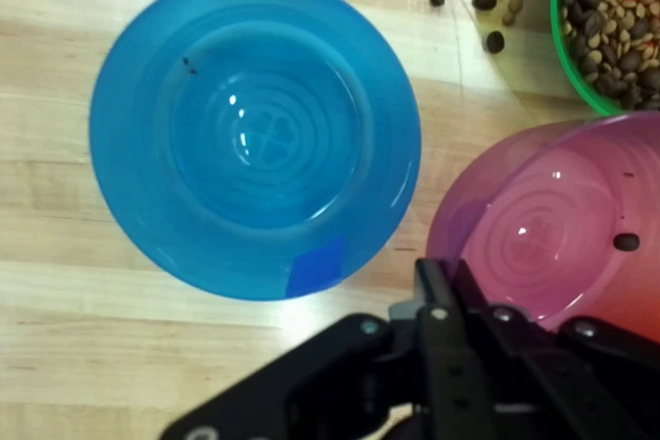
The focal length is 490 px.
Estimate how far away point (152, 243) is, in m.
0.217
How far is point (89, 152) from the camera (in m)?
0.217
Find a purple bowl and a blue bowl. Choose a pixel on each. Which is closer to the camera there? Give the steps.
Purple bowl: at (535, 233), depth ≈ 19.9 cm
Blue bowl: at (262, 140), depth ≈ 22.1 cm
Comparison: 19.9 < 22.1
Closer: purple bowl
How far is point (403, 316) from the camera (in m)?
0.135
